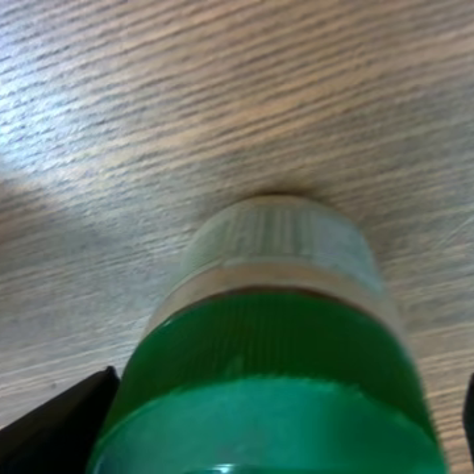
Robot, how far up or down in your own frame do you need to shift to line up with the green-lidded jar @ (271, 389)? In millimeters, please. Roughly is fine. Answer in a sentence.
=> You need 27 millimetres up.
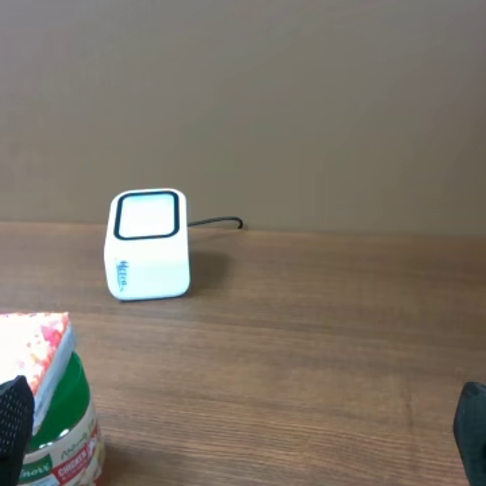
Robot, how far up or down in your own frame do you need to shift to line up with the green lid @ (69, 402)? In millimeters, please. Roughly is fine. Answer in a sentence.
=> You need 114 millimetres down.
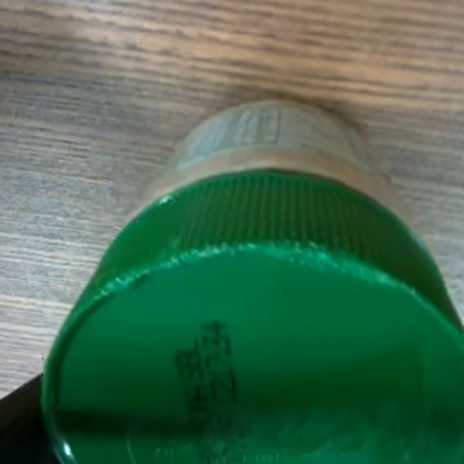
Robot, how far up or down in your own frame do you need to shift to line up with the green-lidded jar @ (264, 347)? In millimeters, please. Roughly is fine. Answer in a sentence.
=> You need 29 millimetres up.
